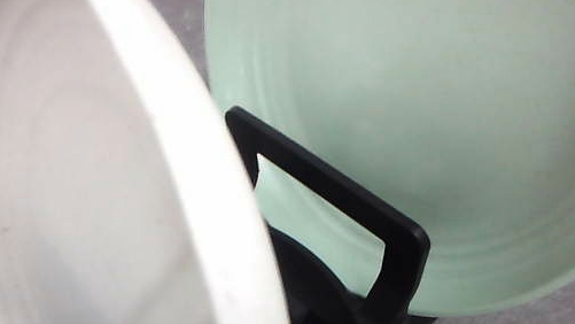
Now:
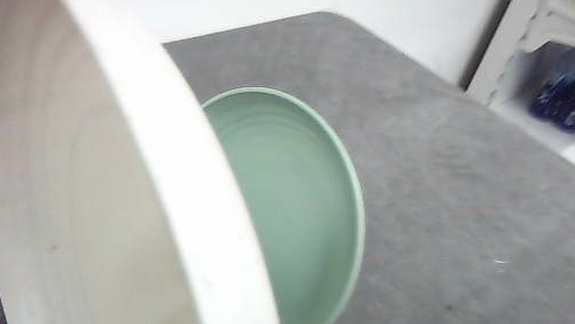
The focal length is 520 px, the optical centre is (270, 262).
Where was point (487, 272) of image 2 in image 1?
out of view
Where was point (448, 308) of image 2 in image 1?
out of view
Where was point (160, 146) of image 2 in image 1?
moved
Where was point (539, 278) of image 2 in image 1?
out of view
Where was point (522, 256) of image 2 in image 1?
out of view
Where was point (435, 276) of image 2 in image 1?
out of view
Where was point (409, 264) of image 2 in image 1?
out of view
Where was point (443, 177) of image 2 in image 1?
out of view
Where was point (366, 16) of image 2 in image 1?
out of view
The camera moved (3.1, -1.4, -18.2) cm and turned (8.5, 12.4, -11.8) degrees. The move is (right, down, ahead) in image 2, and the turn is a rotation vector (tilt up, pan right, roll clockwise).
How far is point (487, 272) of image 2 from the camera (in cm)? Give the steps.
Match in image 1: out of view, so can't triangulate
Depth ≈ 56.1 cm
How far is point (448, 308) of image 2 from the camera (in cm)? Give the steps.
Match in image 1: out of view, so can't triangulate
Depth ≈ 51.7 cm
